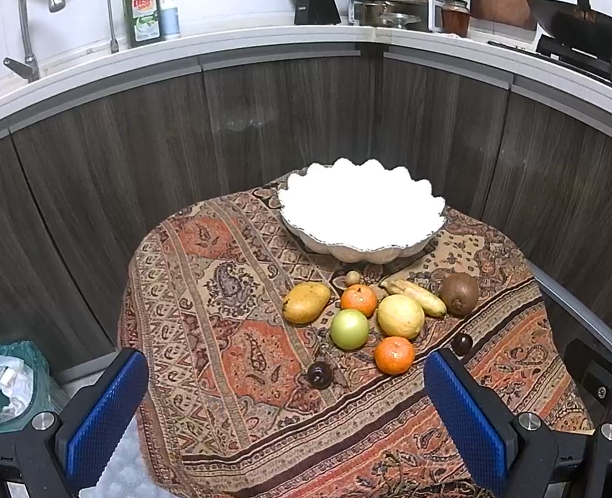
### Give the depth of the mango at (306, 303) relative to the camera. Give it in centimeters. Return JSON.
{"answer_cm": 41.4}

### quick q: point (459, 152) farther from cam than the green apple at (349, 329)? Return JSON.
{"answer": true}

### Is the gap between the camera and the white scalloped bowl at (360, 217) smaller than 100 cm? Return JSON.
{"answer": true}

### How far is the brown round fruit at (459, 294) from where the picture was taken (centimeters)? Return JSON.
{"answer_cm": 41.1}

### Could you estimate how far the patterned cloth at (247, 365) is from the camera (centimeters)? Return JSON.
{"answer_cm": 37.2}

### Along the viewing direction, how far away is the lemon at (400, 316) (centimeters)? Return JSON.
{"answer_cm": 38.0}

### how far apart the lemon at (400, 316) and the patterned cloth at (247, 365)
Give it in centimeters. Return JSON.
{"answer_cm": 18.9}

